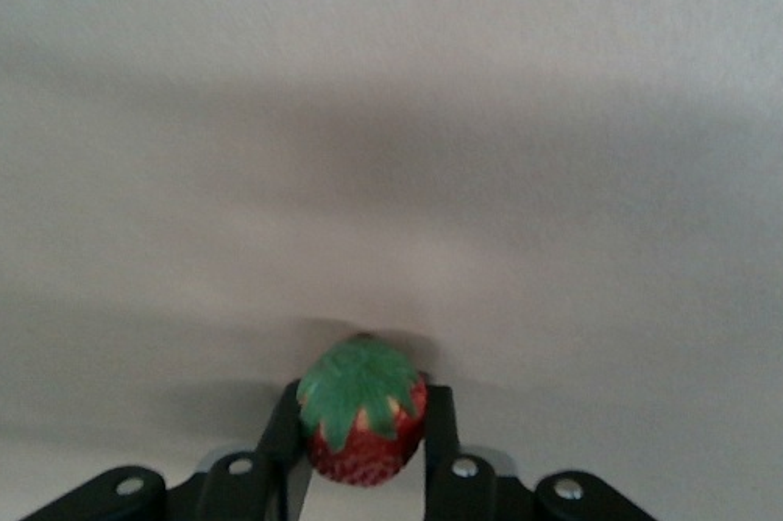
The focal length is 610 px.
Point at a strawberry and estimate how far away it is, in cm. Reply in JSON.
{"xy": [364, 395], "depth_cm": 13.6}
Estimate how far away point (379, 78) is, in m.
0.13
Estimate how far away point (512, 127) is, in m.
0.14
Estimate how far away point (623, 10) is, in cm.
13.2
